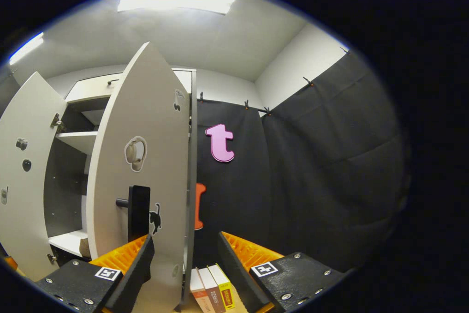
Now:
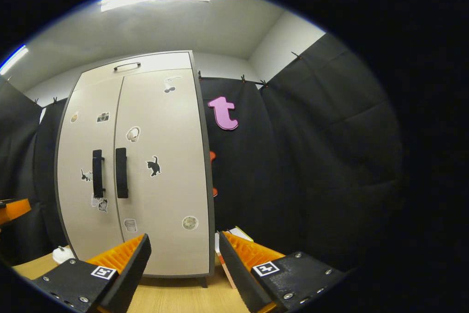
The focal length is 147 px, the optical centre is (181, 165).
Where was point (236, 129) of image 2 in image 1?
[231, 162]
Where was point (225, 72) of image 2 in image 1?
[228, 96]
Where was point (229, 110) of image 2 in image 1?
[227, 139]
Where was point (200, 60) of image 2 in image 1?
[204, 80]
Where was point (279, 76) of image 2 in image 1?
[285, 104]
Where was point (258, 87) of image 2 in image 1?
[261, 114]
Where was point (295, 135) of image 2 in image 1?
[293, 172]
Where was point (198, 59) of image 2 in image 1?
[203, 79]
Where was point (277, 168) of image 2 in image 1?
[270, 205]
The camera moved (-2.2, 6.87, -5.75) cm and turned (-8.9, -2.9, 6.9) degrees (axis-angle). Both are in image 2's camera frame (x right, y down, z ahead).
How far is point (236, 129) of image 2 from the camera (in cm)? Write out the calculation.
Same point in image 1: (231, 162)
Lens distortion: too large to triangulate
Depth by eye ≈ 88.8 cm
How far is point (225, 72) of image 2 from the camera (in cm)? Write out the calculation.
Same point in image 1: (228, 96)
Lens distortion: too large to triangulate
Depth by eye ≈ 140.3 cm
